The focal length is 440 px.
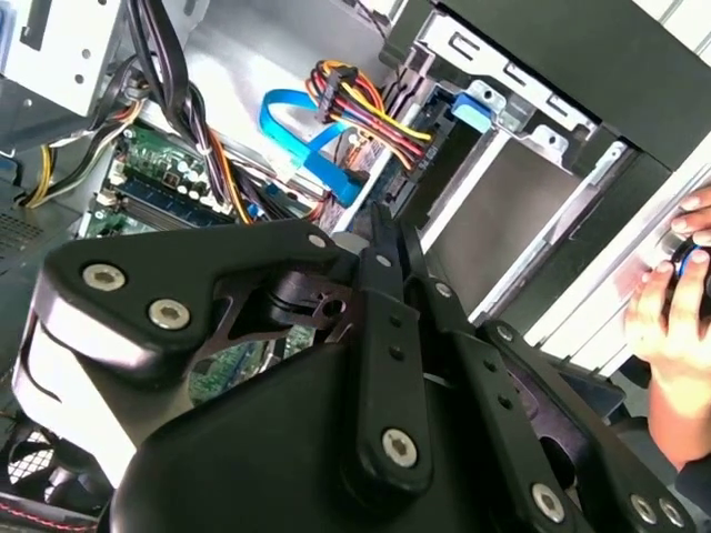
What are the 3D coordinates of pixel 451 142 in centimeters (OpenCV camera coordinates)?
(4.3, -5.3, 19.3)

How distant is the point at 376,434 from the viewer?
6.6 centimetres

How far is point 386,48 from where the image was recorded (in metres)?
0.160

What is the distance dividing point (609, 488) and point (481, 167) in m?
0.142

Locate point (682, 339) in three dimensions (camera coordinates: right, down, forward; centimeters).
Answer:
(28.7, 6.7, 38.0)

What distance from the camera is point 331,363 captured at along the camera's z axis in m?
0.087

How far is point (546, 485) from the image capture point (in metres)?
0.070

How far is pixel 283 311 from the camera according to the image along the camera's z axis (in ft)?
0.372

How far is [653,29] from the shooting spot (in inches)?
6.13

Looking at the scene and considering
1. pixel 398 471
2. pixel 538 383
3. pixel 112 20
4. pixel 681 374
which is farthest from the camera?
pixel 681 374

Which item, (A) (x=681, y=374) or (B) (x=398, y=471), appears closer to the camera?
(B) (x=398, y=471)

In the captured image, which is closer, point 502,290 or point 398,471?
point 398,471

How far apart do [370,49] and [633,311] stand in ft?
1.100

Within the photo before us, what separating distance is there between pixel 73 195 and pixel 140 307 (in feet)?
1.110

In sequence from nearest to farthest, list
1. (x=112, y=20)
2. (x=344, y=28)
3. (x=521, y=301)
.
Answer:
1. (x=112, y=20)
2. (x=521, y=301)
3. (x=344, y=28)

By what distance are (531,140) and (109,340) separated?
182 mm

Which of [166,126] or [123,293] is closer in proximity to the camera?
[123,293]

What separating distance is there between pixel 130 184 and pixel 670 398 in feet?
1.794

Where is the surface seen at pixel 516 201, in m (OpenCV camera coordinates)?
(0.099, -0.038, 0.269)

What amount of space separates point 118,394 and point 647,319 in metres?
0.450

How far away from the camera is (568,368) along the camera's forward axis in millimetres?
457

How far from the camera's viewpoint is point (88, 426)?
71 millimetres

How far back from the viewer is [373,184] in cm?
20.6
